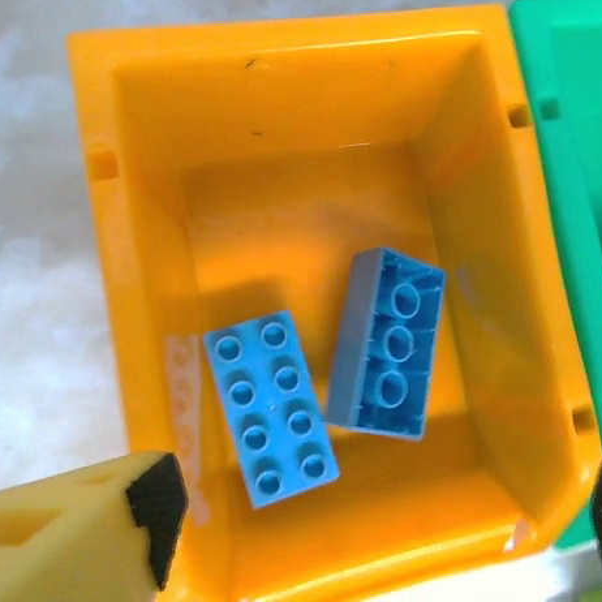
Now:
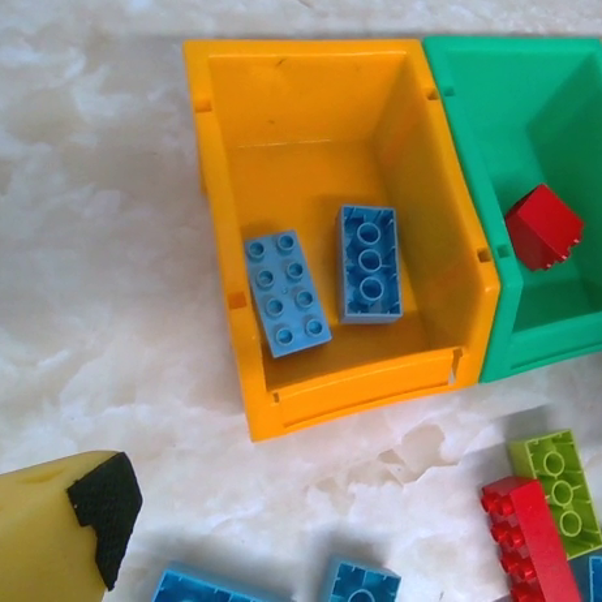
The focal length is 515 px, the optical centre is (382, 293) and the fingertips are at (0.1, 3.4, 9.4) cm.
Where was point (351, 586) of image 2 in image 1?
out of view
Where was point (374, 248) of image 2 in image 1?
[408, 325]
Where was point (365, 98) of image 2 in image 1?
[406, 95]
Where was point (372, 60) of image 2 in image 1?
[418, 49]
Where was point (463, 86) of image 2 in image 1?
[569, 76]
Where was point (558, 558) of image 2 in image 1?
out of view
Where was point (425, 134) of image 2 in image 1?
[502, 180]
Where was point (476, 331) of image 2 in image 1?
[556, 513]
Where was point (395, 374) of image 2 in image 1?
[430, 556]
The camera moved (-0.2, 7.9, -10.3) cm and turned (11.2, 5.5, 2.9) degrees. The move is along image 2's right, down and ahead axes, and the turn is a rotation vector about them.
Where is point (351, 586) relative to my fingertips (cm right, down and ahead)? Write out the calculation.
In image 1: out of view, so can't triangulate
Estimated depth: about 24.1 cm
Right of the camera: about -1.5 cm
Down from the camera: about 13.9 cm
From the fingertips = (right, down, depth) - fingertips = (-1.5, 13.9, 24.1) - (0.1, 3.4, 9.4) = (-1.6, 10.5, 14.7) cm
Between the fingers? no
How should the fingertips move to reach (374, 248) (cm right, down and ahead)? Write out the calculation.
In image 1: (408, 325)
Lens distortion: small
With the camera's turn undone = (408, 325) rotated by (-11.2, -5.5, -2.9) degrees = (363, 428)
Parallax in y = 428 - 248 = 180 px
Pixels from centre = 428 - 293 = 135 px
Depth = (focal length * move down - pixels from centre * move ahead) / parallax = (515 * 7.9 - 135 * (-10.3)) / 180 = (4068.5 - (-1390.5)) / 180 = 5459 / 180 = 30.3 cm
Right of the camera = (x - centre x) * depth / focal length = (374 - 382) * 30.3 / 515 = -0.5 cm
Down from the camera = (y - centre y) * depth / focal length = (248 - 293) * 30.3 / 515 = -2.6 cm
From the fingertips = (right, down, depth) - fingertips = (-0.5, -2.6, 30.3) - (0.1, 3.4, 9.4) = (-0.6, -6.0, 20.9) cm
Between the fingers? no
